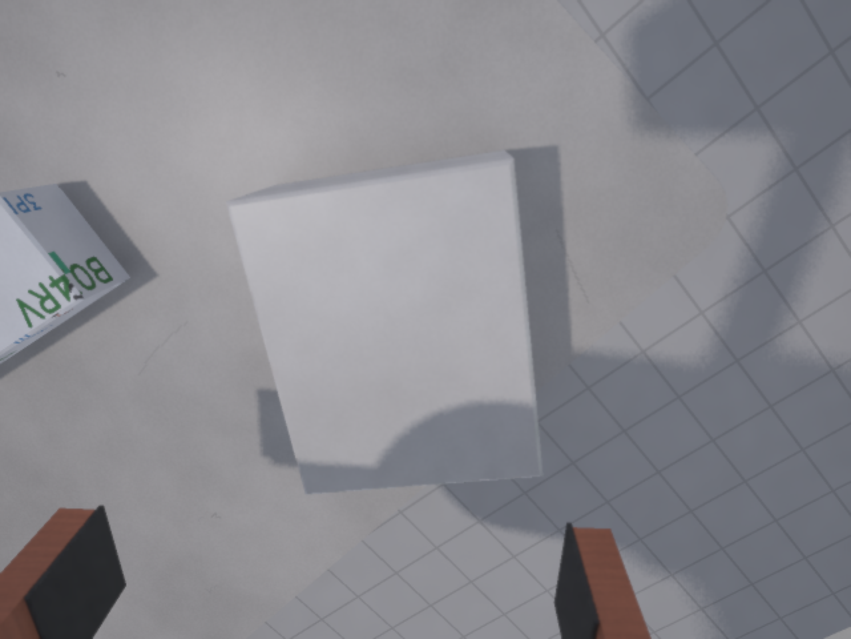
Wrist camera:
The end effector points straight at point (133, 224) after shifting 6.2 cm to the left and 5.9 cm up.
The end effector points straight at the block @ (396, 322) after shifting 1.3 cm to the right and 4.6 cm up.
The end effector points straight at point (724, 270) after shifting 9.6 cm to the right and 5.0 cm up.
The end effector points straight at point (325, 60) after shifting 0.6 cm to the left and 10.0 cm up.
The distance between the lens and the block @ (396, 322) is 11.9 cm.
Along where the gripper points, the separation between its tips and point (133, 224) is 5.6 cm.
